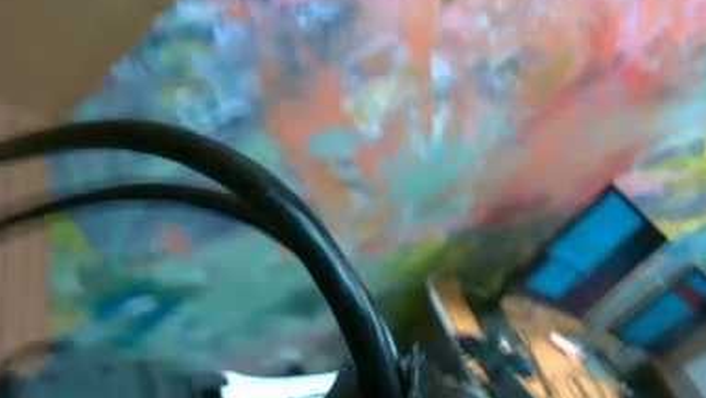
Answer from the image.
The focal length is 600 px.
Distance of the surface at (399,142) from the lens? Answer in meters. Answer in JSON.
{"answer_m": 1.19}
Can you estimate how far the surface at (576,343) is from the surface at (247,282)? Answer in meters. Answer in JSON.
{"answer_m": 1.41}
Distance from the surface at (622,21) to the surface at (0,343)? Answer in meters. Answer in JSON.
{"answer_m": 1.11}
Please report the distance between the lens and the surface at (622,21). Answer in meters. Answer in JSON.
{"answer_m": 1.12}
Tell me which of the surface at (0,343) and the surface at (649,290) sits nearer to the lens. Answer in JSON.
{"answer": "surface at (0,343)"}
